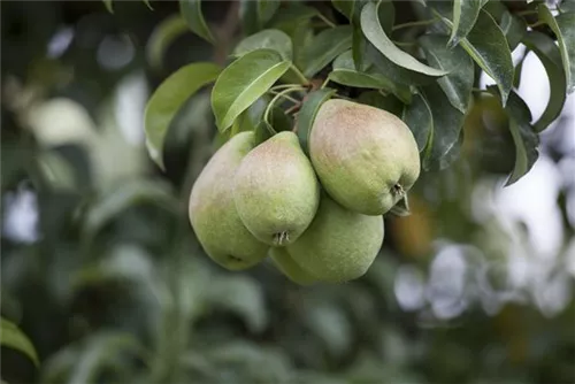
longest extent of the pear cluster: 13.6cm
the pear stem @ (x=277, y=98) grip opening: 0.3cm
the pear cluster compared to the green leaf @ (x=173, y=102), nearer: the pear cluster
